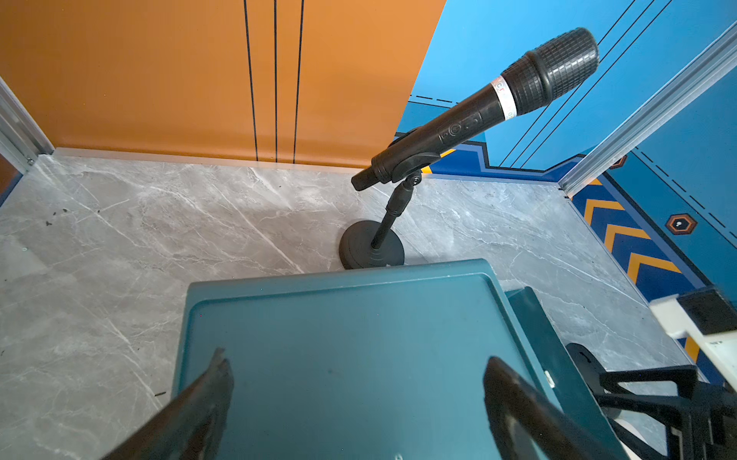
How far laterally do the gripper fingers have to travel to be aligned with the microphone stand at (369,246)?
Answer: 0.6 in right.
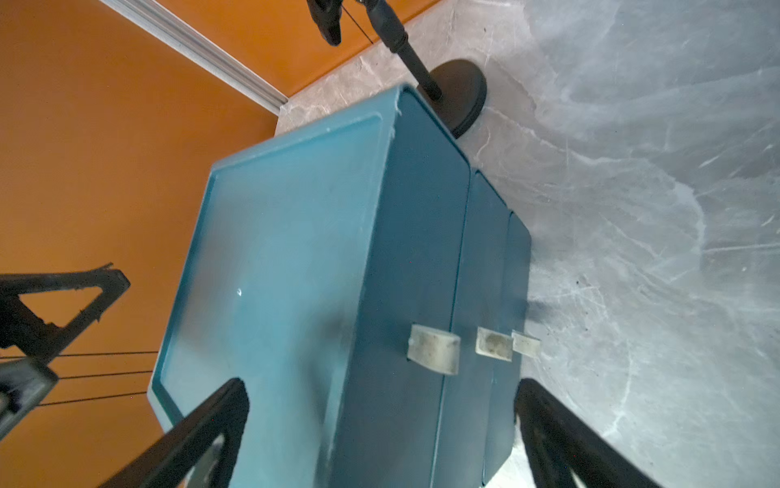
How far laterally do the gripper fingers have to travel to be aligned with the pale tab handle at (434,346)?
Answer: 0.8 in right.
